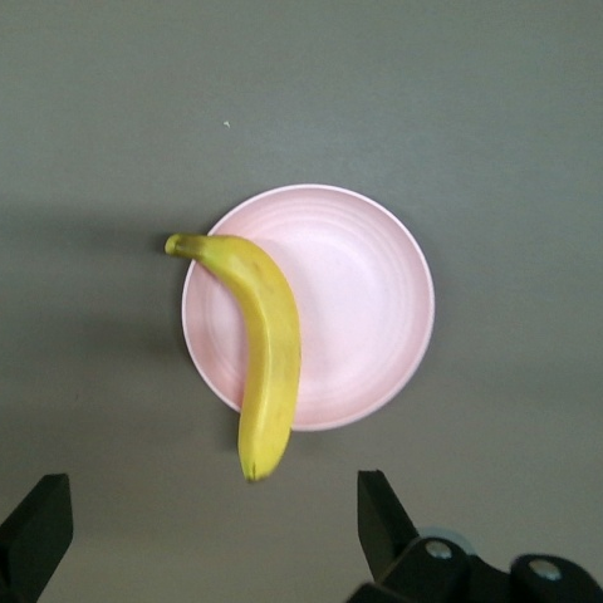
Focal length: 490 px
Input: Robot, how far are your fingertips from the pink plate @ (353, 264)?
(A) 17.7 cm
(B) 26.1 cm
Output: B
